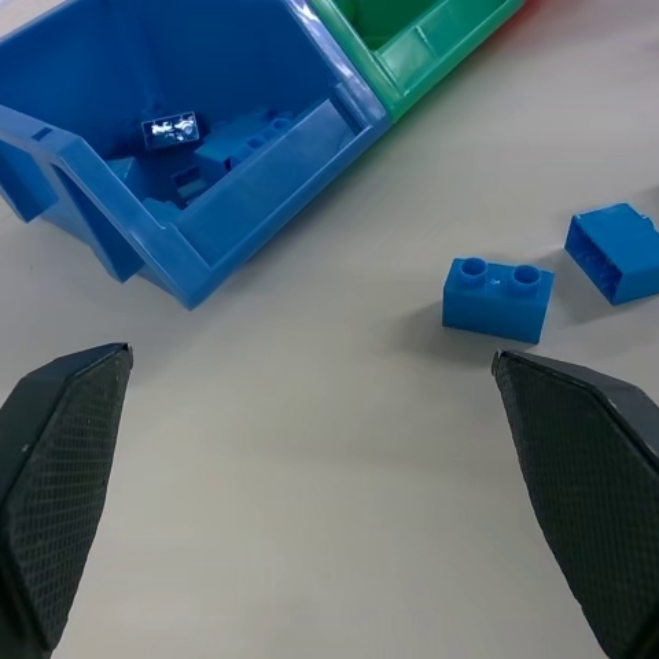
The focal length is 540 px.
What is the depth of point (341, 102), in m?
0.222
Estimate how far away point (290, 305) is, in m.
0.203
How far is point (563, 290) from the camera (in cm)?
18.5
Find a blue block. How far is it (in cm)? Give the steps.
Pixel: (615, 243)
Endpoints: (593, 280), (651, 222)
Size in the image = sqrt((651 - 593)^2 + (280 - 222)^2) = 82 px
Physical size: about 2.8 cm
Distance = focal length * physical size / size in the image = 540 * 2.8 / 82 = 18.4 cm
